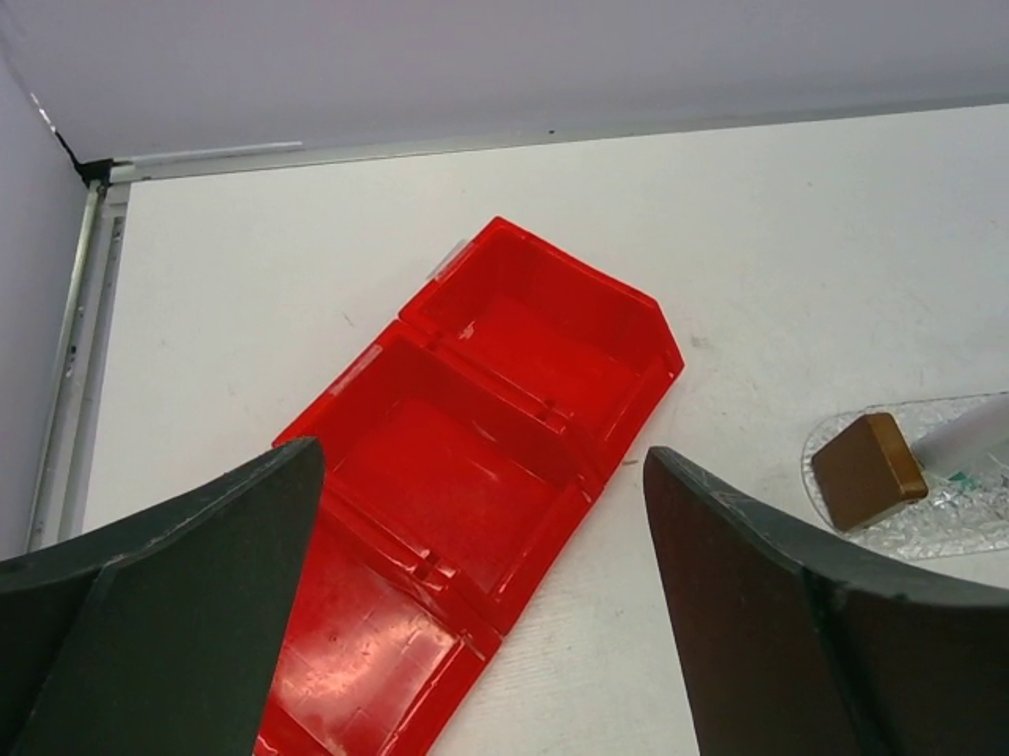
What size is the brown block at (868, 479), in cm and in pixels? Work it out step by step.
Real span ≈ 6.0 cm
Opposite edges: (844, 431), (886, 515)
Apparent span = sqrt((886 - 844)^2 + (515 - 431)^2) = 94 px
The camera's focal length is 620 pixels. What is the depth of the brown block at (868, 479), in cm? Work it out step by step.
Depth = focal length * real span / apparent span = 620 * 6.0 / 94 = 39.6 cm
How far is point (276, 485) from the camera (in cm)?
12.2
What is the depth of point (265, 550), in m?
0.116
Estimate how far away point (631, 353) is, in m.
0.484
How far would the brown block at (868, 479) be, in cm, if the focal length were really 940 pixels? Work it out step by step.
Depth = focal length * real span / apparent span = 940 * 6.0 / 94 = 60.0 cm
